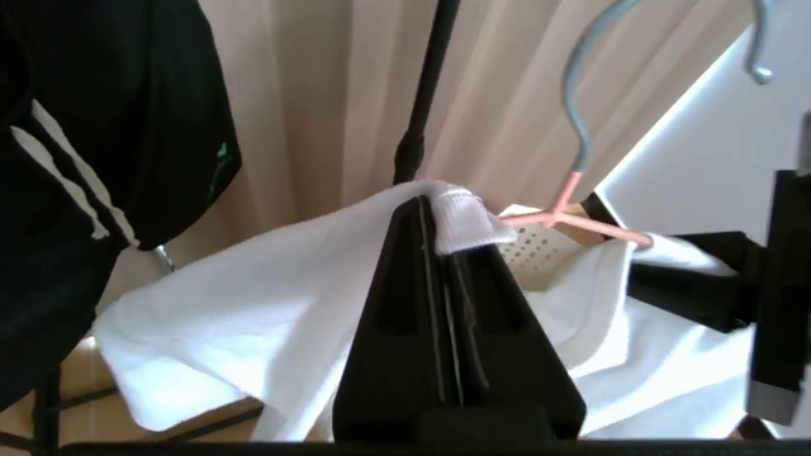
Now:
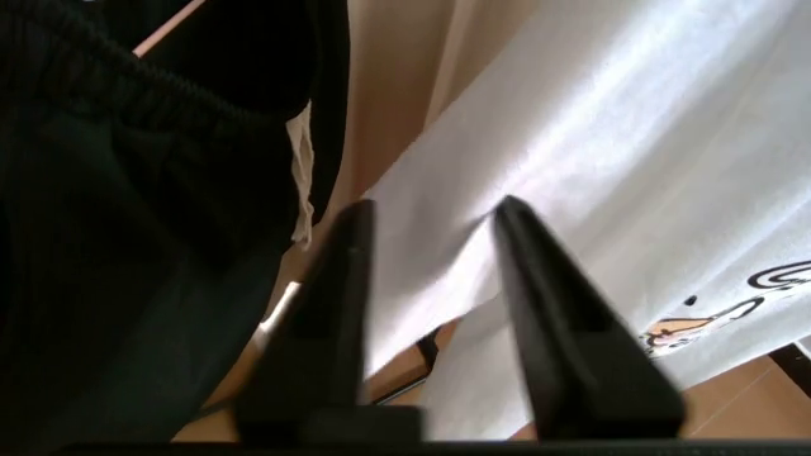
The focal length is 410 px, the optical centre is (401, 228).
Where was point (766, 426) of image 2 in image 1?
out of view
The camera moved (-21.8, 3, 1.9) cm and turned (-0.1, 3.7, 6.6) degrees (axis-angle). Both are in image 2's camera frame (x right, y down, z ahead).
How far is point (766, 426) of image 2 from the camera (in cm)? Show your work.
In image 1: out of view, so can't triangulate
Depth ≈ 114.8 cm
